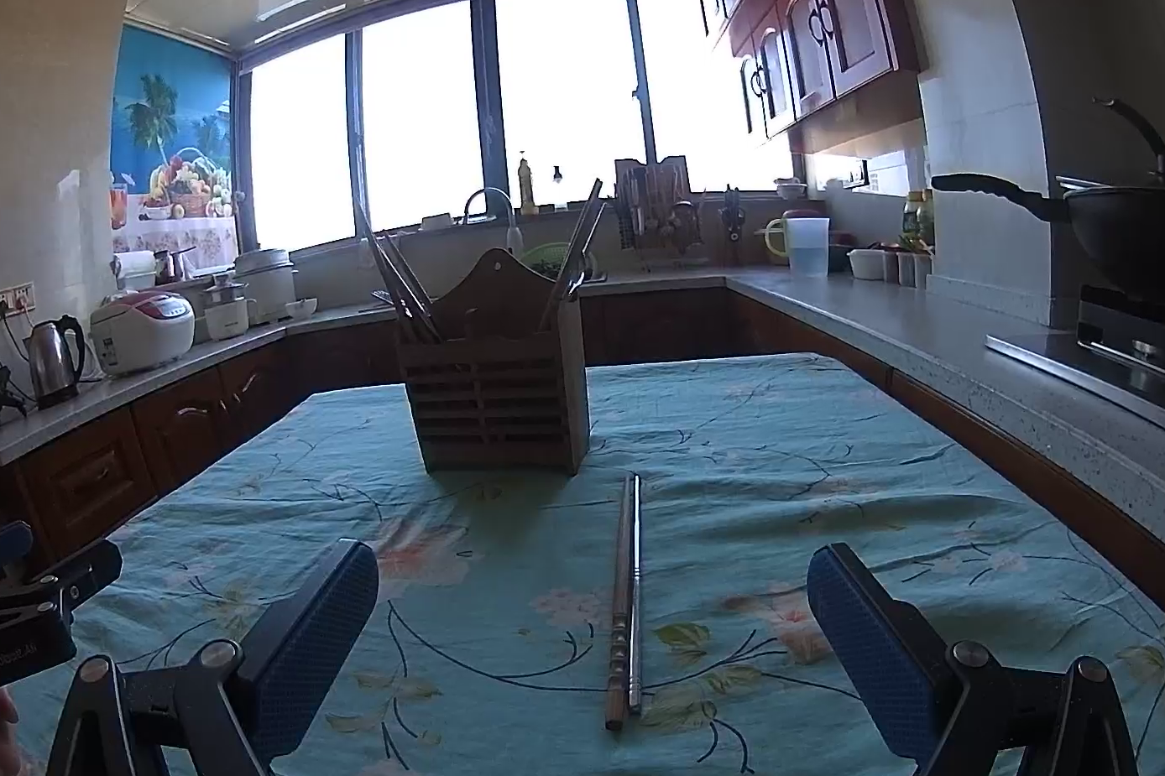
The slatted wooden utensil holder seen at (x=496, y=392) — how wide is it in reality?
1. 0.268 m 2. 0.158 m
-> 2
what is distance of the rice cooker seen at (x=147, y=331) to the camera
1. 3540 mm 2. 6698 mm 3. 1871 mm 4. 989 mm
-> 4
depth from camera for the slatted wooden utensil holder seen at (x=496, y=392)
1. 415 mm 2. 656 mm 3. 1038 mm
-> 1
